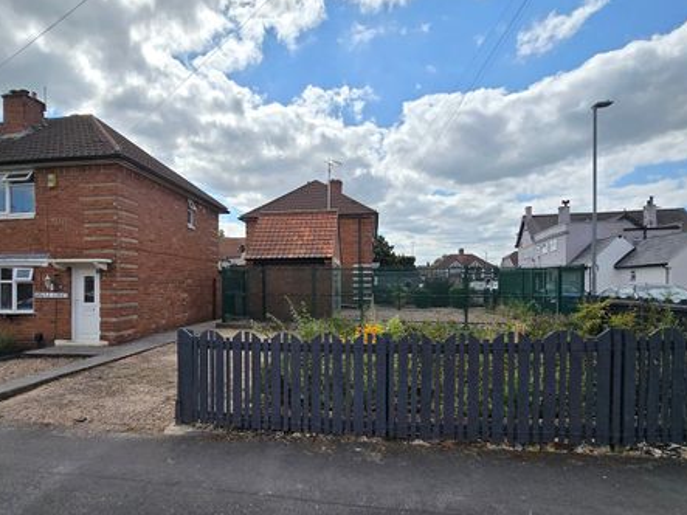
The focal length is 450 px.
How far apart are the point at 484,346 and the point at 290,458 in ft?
8.33

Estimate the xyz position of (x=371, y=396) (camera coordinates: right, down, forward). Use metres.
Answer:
(0.31, 1.67, 5.35)

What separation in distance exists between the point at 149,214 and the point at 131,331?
12.8 ft

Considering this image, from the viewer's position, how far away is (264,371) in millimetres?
5360

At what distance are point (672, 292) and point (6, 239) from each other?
2602cm

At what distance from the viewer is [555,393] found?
5287 mm

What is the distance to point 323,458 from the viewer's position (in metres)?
4.62

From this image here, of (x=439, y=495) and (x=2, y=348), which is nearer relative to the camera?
(x=439, y=495)

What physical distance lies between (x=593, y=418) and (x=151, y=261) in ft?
42.2

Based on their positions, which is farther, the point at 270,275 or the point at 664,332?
the point at 270,275

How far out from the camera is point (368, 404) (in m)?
5.30

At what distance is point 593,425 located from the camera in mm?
5237

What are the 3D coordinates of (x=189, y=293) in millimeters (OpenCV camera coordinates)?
(-6285, 1493, 17485)

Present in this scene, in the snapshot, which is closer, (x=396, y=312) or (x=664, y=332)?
(x=664, y=332)

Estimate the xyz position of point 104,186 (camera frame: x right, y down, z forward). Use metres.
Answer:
(-7.01, -2.06, 12.42)

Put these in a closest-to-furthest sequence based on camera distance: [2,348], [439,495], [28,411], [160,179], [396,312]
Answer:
[439,495] → [28,411] → [2,348] → [160,179] → [396,312]

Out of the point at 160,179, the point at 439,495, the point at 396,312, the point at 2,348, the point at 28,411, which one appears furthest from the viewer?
the point at 396,312

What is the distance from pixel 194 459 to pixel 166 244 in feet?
40.2

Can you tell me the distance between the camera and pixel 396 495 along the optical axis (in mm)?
3873

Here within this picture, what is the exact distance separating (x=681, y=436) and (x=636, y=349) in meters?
1.01

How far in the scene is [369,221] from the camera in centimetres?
3047

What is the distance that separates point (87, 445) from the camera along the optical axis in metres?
4.77

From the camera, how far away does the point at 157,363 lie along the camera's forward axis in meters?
9.77
